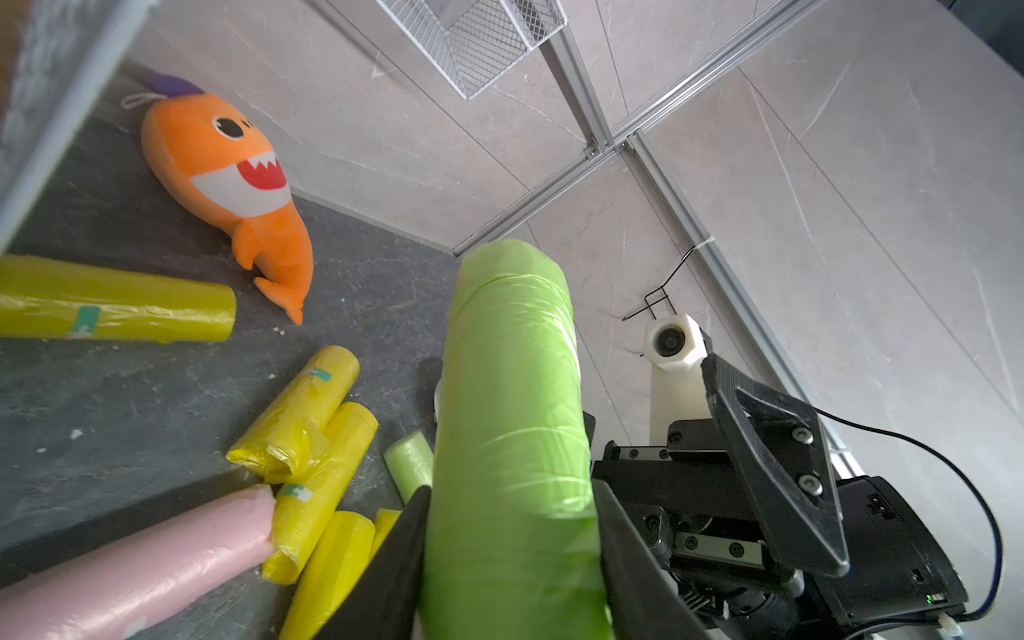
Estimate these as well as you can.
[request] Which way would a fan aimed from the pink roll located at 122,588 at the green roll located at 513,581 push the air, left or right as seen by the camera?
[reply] right
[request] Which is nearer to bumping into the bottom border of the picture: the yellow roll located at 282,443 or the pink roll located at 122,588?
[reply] the pink roll
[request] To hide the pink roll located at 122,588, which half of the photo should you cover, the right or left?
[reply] left
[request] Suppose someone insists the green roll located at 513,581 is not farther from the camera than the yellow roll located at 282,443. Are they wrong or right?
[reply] right
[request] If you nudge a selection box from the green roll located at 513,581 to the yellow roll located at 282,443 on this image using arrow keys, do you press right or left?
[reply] left
